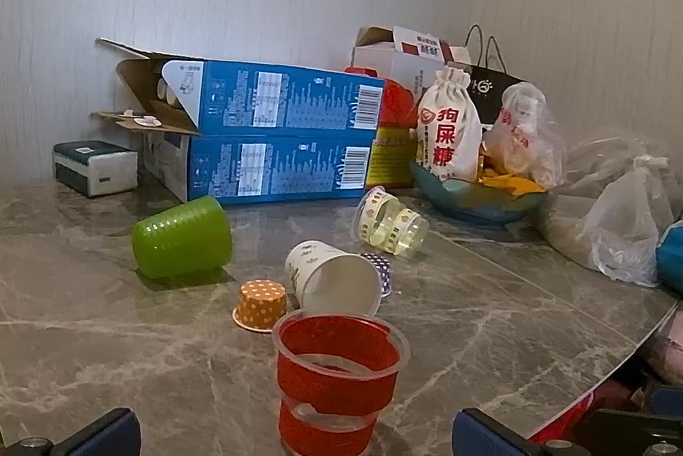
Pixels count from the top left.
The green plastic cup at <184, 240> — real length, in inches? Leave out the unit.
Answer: 4
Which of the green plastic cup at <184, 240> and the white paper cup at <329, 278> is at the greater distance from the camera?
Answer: green plastic cup
